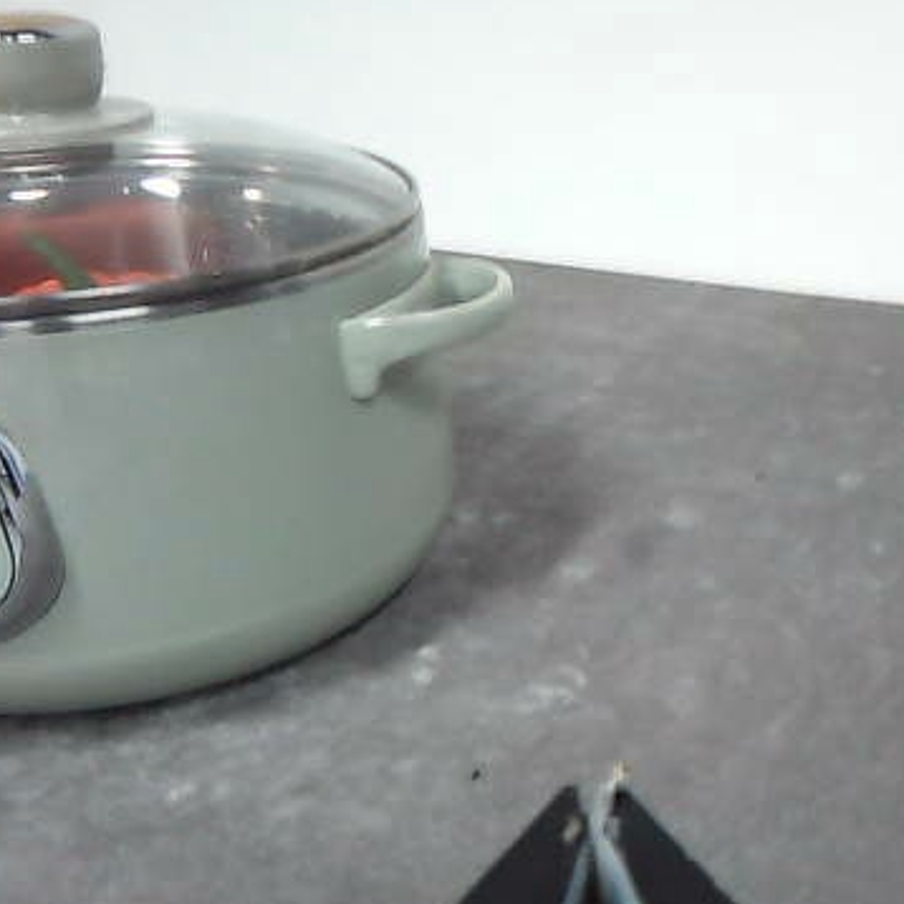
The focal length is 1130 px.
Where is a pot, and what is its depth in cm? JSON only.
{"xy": [147, 498], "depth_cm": 31.5}
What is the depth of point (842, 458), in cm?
54.2
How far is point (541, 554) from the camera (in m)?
0.462
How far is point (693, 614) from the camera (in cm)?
42.5
